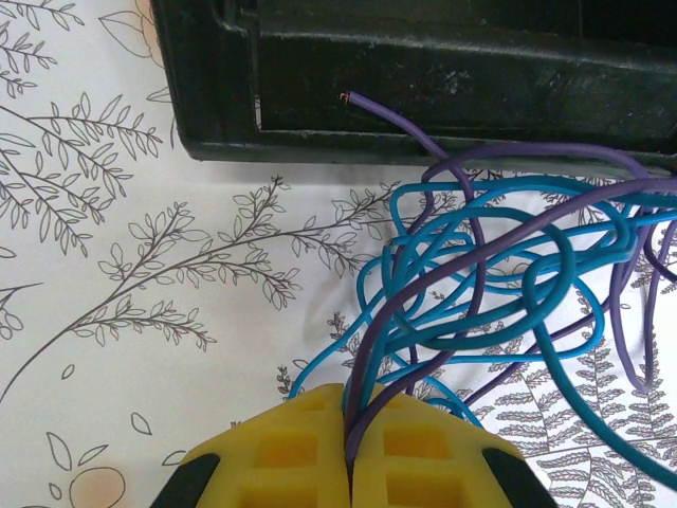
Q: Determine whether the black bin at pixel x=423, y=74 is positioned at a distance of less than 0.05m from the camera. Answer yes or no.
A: No.
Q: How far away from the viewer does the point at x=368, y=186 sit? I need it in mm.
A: Approximately 115mm.
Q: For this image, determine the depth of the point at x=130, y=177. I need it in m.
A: Approximately 0.11m.
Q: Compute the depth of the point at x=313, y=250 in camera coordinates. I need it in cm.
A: Approximately 11cm.
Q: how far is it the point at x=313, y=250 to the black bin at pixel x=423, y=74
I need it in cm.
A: Approximately 5cm.
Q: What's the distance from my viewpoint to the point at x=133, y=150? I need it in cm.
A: Approximately 11cm.
